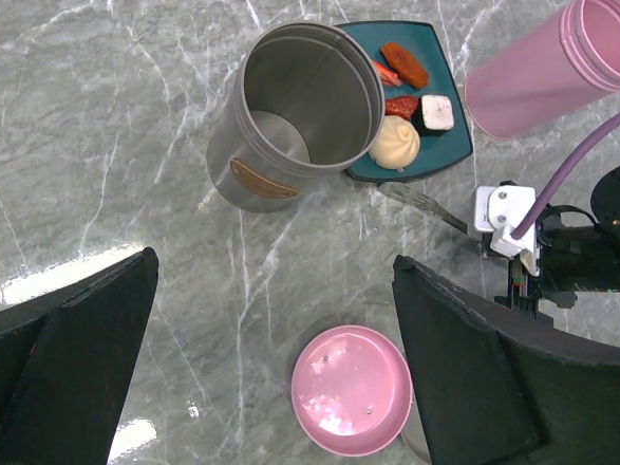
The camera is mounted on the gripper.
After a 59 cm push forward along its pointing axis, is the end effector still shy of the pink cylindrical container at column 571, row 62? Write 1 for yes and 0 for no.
0

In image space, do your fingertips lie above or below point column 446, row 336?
Above.

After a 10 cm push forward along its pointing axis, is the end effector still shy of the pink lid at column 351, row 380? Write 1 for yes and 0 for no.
0

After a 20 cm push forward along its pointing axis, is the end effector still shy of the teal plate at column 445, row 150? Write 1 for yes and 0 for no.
1

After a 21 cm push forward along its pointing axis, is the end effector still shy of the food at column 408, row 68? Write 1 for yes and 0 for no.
1

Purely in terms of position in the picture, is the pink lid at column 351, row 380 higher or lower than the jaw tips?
Lower.

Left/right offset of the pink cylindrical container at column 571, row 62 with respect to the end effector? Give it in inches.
10.8 in to the right.

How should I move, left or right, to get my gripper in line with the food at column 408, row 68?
Right.

